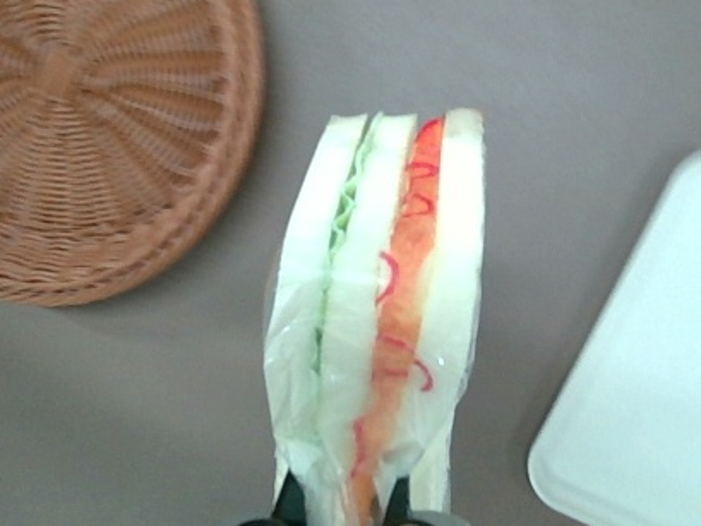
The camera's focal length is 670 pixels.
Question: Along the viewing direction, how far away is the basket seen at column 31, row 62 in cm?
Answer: 46

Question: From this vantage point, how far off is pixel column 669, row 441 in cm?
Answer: 43

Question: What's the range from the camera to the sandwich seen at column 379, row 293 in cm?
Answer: 15

